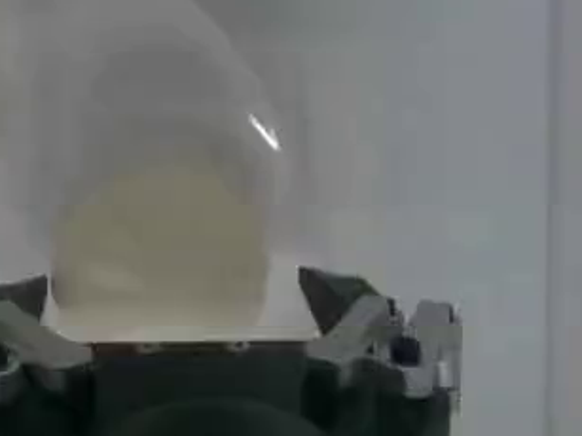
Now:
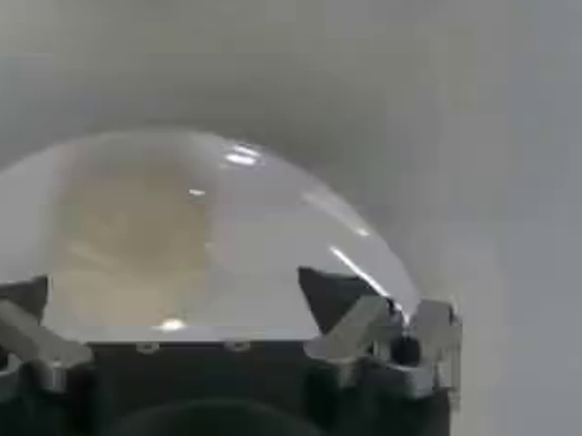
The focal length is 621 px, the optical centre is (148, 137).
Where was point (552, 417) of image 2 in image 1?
[434, 280]
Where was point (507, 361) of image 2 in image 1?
[384, 215]
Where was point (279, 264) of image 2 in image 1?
[77, 90]
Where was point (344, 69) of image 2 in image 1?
out of view
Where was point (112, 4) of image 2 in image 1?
out of view
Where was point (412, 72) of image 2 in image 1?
out of view
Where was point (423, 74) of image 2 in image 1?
out of view
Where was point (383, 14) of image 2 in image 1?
out of view
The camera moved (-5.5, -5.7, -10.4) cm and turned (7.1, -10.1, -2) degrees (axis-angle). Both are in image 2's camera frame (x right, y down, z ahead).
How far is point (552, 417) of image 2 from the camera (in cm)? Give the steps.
In image 1: (434, 280)
Lens distortion: too large to triangulate
Estimated depth ≈ 35.8 cm
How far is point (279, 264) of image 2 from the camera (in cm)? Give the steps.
In image 1: (77, 90)
Lens distortion: small
Corrected for the turn = (77, 90) rotated by (-7.1, 10.1, 2) degrees = (187, 167)
Parallax in y = 167 - 264 = -97 px
Pixels from centre = 167 - 137 = 30 px
Depth = (focal length × move down - pixels from centre × move ahead) / parallax = (621 × (-5.7) - 30 × (-10.4)) / (-97) = (-3539.7 - (-312)) / (-97) = -3227.7 / (-97) = 33.3 cm
